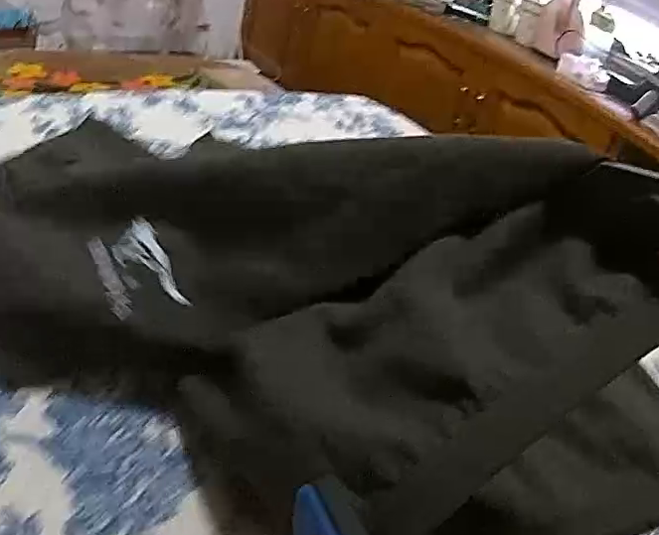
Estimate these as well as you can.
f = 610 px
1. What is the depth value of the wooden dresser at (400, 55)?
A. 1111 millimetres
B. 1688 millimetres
B
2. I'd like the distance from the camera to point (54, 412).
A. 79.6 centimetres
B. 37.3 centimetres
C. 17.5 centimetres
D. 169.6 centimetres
C
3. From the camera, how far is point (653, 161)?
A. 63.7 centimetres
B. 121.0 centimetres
B
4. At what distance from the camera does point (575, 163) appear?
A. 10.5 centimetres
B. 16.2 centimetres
B
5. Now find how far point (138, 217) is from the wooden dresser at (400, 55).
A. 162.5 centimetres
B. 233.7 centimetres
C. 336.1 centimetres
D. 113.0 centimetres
A
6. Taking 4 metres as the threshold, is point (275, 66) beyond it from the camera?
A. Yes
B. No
B
